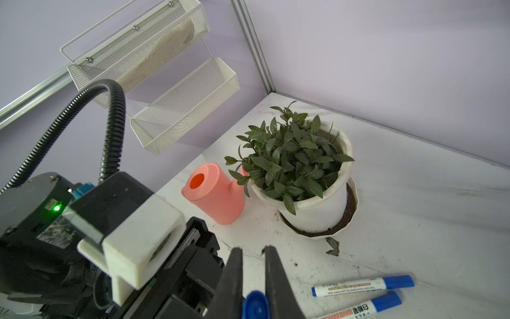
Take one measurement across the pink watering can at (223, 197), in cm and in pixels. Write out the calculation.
Actual span ≈ 14.5 cm
Endpoints: (192, 173), (241, 212)
Span in the image = √((241 − 192)² + (212 − 173)²) = 63 px
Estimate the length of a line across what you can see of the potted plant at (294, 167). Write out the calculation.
Actual span ≈ 14.9 cm
Endpoints: (271, 205), (324, 122)
Span in the image = √((324 − 271)² + (205 − 122)²) = 98 px
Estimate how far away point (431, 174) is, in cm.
32.0
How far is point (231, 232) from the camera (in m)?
0.424
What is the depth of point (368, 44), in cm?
35.6
